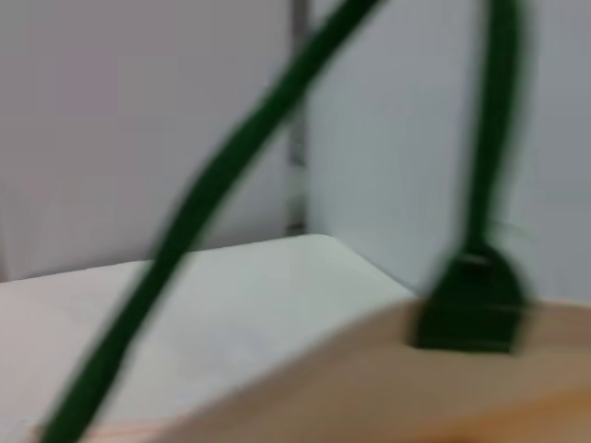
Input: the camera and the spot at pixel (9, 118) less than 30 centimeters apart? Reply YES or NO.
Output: NO
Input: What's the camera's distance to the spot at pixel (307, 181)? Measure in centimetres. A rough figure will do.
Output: about 88 centimeters
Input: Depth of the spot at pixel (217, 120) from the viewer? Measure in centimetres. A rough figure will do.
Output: about 78 centimeters
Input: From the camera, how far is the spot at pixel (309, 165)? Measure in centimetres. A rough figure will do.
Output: about 87 centimeters
